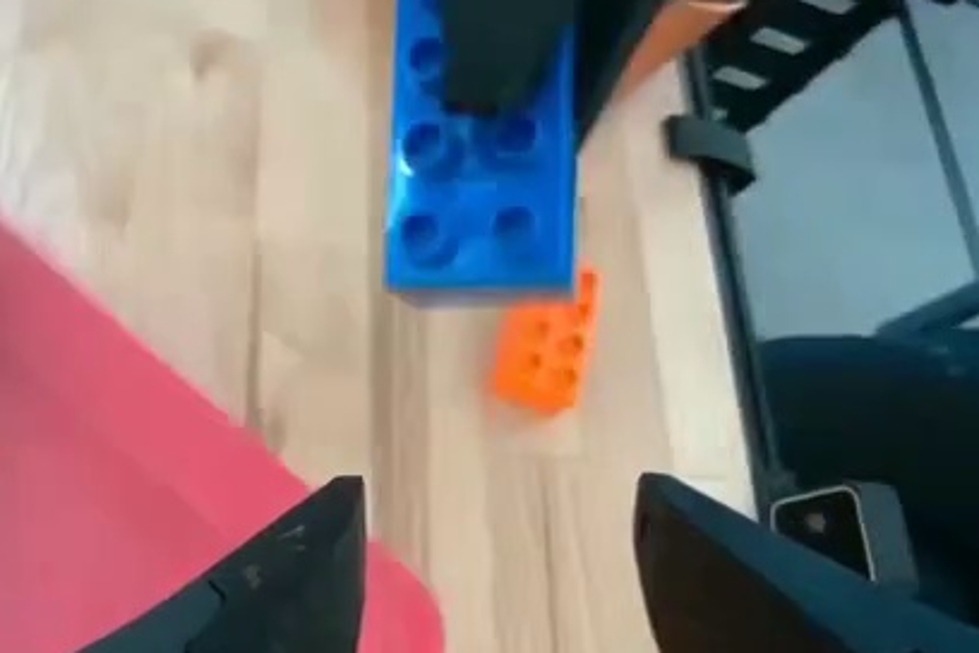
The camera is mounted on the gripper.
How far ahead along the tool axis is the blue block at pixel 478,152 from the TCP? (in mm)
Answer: 37 mm.
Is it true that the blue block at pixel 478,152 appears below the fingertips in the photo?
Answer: No.
